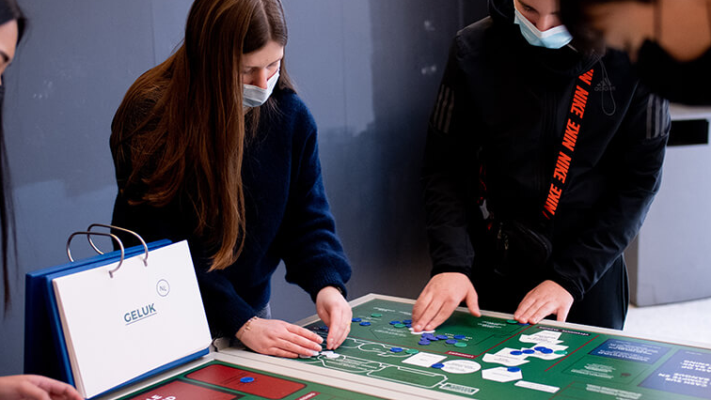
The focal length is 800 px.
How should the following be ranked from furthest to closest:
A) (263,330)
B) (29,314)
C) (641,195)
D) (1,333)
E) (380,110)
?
1. (380,110)
2. (1,333)
3. (641,195)
4. (263,330)
5. (29,314)

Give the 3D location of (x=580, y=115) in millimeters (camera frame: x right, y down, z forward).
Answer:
(544, -206, 1930)

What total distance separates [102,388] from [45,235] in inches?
48.3

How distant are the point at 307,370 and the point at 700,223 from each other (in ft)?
12.7

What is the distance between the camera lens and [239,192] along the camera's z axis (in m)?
1.79

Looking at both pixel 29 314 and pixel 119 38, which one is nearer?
pixel 29 314

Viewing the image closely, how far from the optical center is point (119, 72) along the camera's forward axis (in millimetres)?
2705

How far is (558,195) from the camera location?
1.97 metres

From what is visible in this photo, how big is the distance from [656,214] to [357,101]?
2.01 meters

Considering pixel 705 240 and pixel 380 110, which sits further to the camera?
pixel 705 240

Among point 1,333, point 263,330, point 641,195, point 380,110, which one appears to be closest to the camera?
point 263,330

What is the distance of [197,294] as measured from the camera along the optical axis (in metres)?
1.61

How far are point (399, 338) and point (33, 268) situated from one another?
131cm

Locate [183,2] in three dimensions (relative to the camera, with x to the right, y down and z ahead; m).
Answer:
(-0.62, -0.72, 2.90)

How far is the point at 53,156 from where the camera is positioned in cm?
252

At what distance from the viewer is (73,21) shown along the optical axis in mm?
2554

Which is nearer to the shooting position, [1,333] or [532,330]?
[532,330]

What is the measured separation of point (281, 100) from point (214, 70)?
0.23 metres

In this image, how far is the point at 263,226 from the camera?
191 centimetres

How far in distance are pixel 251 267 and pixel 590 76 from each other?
935mm

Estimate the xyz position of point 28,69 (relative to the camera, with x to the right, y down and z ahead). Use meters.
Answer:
(-0.99, -0.40, 2.43)

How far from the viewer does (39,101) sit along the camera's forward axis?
8.11 feet

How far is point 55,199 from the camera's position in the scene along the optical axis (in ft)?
8.31
